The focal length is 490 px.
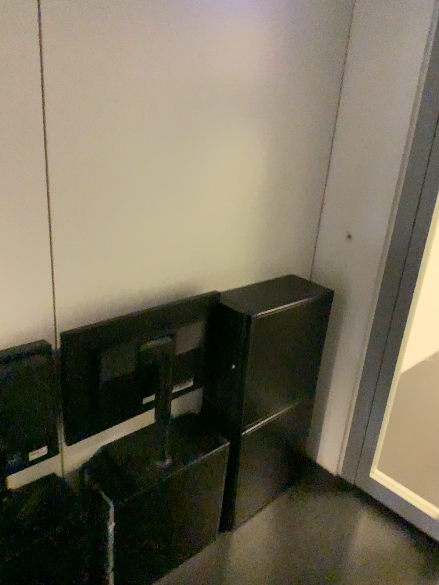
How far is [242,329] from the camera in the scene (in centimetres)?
162

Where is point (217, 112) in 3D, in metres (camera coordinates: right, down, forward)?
(0.00, -0.53, 1.47)

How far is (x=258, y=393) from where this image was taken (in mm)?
1742

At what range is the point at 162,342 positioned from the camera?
147 cm

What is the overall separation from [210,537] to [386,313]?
110cm

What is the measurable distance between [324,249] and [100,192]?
1.04 meters

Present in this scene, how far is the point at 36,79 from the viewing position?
1098 millimetres

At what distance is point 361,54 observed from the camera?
1.74m

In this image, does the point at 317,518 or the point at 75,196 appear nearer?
the point at 75,196

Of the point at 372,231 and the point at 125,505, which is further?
the point at 372,231

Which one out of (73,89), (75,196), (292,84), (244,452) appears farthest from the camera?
(244,452)

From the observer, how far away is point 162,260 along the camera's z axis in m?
1.52

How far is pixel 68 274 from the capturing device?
4.31 feet

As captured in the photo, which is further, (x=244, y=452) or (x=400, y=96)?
(x=244, y=452)

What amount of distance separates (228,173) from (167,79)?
37cm

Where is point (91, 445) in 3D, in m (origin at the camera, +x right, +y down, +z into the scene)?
(-0.42, 0.53, 1.60)

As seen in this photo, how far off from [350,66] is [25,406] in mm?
1570

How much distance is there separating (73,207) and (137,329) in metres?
0.40

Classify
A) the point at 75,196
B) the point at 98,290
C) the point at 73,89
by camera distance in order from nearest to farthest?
the point at 73,89, the point at 75,196, the point at 98,290

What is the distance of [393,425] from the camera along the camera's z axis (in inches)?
106

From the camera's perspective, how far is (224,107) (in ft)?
4.85

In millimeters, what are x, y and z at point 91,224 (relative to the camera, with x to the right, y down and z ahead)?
(-343, -168, 1312)

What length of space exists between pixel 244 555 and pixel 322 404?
27.9 inches
